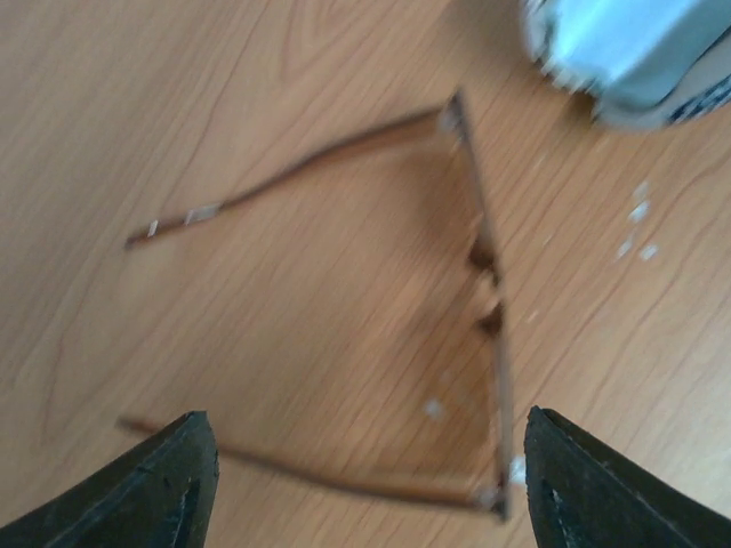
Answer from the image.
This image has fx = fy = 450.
Depth check: which is nearer the camera, pixel column 568, row 477 or pixel column 682, row 346?
Answer:
Pixel column 568, row 477.
What is the Euclidean distance between pixel column 687, row 251 and pixel column 98, row 489? Round it.
Answer:
About 20 cm.
Could you figure out which of pixel column 98, row 489 and pixel column 234, row 177 is farther away?
Answer:
Pixel column 234, row 177.
For pixel column 414, row 38 and pixel column 687, row 251, whose distance to the camera is larger?
Answer:
Pixel column 414, row 38.
For this image, determine the depth of pixel column 102, row 112. Round it.
Answer:
About 22 cm.
How far is pixel column 682, row 346 located from pixel column 568, row 477? Round it.
Answer:
About 13 cm.
